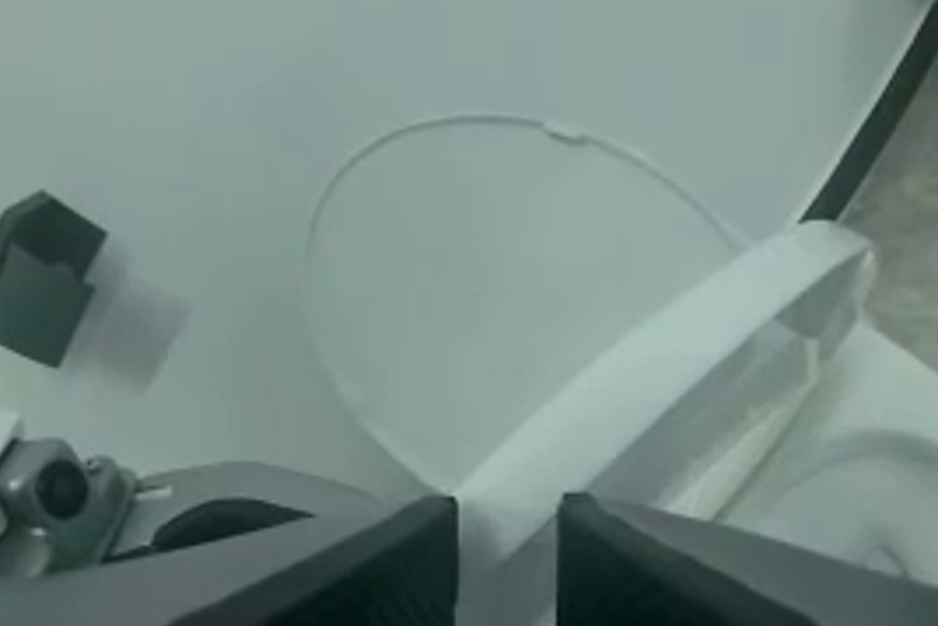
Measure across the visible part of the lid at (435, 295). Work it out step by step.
True size ≈ 31.2 cm
Endpoints: (332, 383), (613, 146)
Size in the image = sqrt((613 - 332)^2 + (383 - 146)^2) = 368 px
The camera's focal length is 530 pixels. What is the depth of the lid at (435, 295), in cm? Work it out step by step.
Depth = focal length * true size / size in the image = 530 * 31.2 / 368 = 44.9 cm
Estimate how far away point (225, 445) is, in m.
0.704
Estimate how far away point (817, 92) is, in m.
0.851
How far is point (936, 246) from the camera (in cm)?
76.4
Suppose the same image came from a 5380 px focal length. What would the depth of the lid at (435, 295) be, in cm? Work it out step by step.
Depth = focal length * true size / size in the image = 5380 * 31.2 / 368 = 456.1 cm
